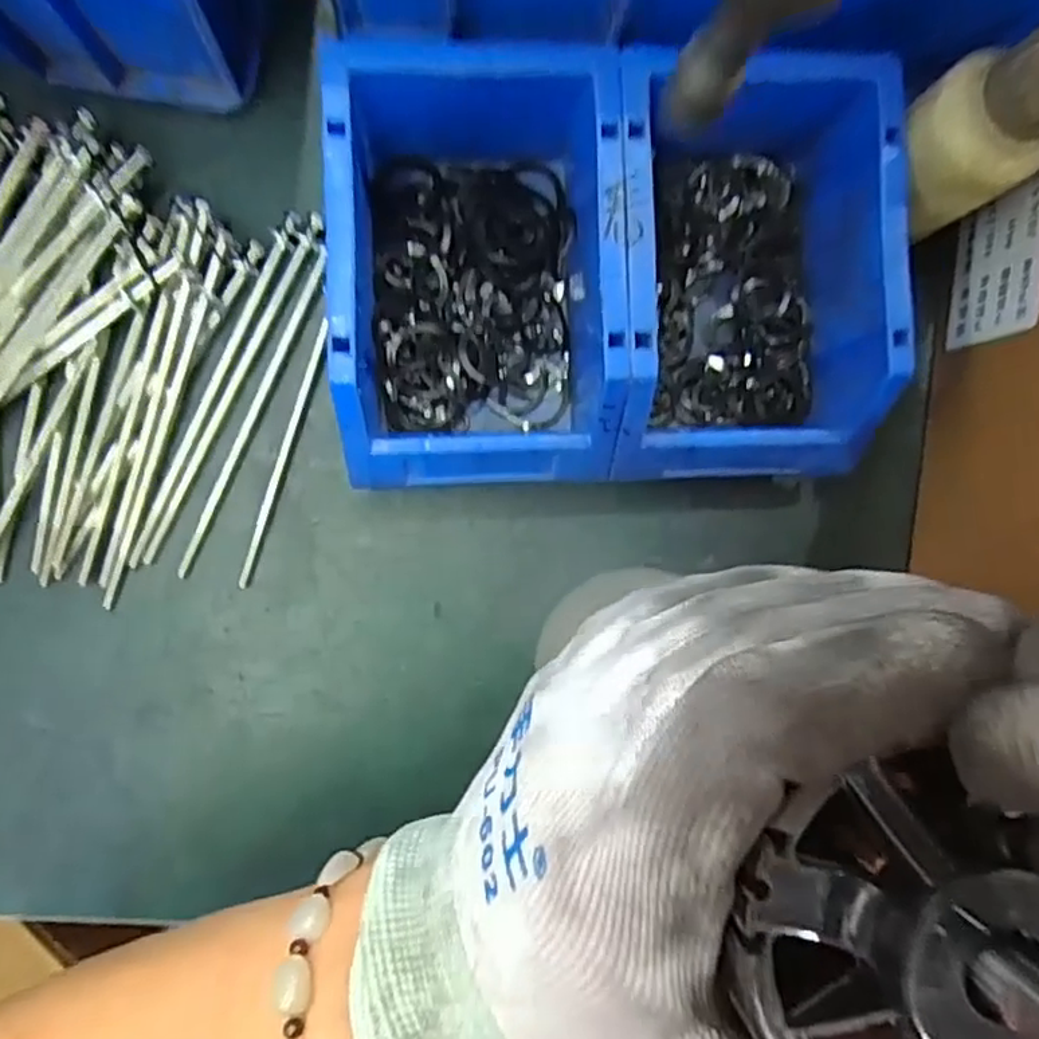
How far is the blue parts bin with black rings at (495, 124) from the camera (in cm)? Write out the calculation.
Edge pixels: (470, 44), (470, 485)
True span: about 17.6 cm
Span in pixels = 485 - 44 = 441 px
Focal length: about 800 px
Depth = focal length * true span / span in pixels = 800 * 17.6 / 441 = 31.9 cm
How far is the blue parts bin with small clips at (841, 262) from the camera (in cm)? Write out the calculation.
Edge pixels: (763, 53), (763, 474)
True span: about 17.2 cm
Span in pixels = 474 - 53 = 421 px
Depth = focal length * true span / span in pixels = 800 * 17.2 / 421 = 32.7 cm
